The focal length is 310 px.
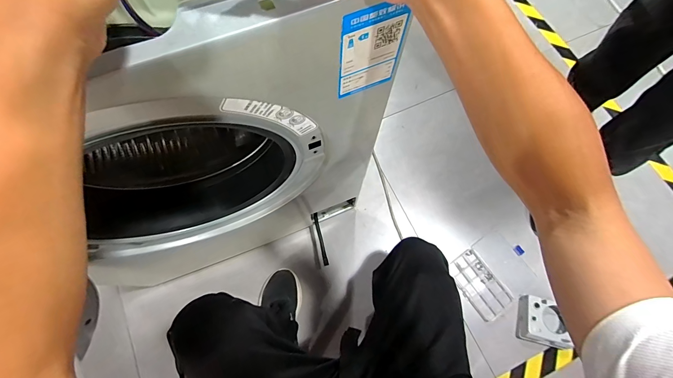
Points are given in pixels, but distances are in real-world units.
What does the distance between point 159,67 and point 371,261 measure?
71.7 cm

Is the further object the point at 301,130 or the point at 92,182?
the point at 92,182

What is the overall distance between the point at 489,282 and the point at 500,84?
73.7cm

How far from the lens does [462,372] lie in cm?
49.5

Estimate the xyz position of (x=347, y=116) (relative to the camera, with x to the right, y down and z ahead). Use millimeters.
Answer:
(13, -90, 381)

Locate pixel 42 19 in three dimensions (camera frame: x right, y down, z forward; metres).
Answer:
(-0.130, -0.075, 0.136)

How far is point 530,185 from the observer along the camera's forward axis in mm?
255

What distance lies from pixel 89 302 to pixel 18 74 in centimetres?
50.9

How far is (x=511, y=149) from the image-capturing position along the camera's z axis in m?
0.246

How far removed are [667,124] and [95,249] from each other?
1070 millimetres

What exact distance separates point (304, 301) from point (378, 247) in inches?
9.60

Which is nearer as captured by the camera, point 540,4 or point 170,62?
point 170,62

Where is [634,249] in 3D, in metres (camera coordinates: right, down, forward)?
(0.221, 0.045, 0.228)

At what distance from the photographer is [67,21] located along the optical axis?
0.466 feet

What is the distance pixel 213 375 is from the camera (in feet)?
1.297

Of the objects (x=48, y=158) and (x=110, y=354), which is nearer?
(x=48, y=158)

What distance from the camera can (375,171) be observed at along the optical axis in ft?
3.014

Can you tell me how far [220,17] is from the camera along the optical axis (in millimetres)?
214

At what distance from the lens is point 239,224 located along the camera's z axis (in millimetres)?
599

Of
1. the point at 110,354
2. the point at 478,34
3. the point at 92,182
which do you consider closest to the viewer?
the point at 478,34

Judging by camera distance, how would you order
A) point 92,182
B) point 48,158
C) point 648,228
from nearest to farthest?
point 48,158 < point 92,182 < point 648,228

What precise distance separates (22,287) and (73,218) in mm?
43

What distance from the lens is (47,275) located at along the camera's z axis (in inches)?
7.13
